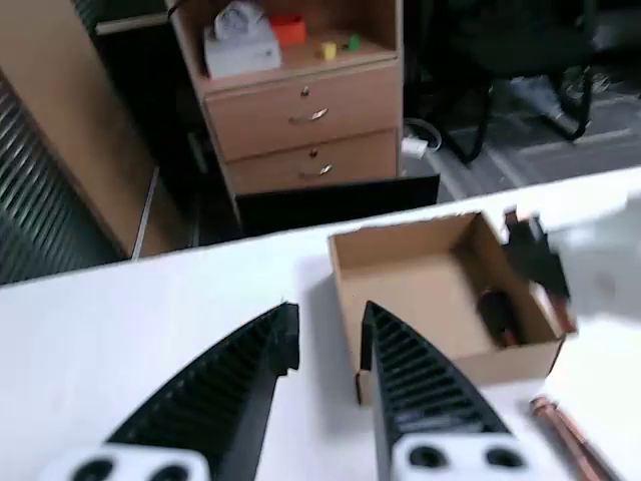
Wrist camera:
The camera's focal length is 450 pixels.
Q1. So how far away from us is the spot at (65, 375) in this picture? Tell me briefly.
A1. Depth: 41.2 cm.

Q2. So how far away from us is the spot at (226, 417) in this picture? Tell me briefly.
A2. Depth: 8.9 cm.

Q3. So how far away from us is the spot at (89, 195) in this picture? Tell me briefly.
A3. Depth: 106.8 cm.

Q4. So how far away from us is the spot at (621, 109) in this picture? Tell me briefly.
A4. Depth: 196.5 cm.

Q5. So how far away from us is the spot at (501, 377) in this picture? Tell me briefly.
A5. Depth: 34.8 cm.

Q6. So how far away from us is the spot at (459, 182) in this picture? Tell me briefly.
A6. Depth: 169.0 cm.

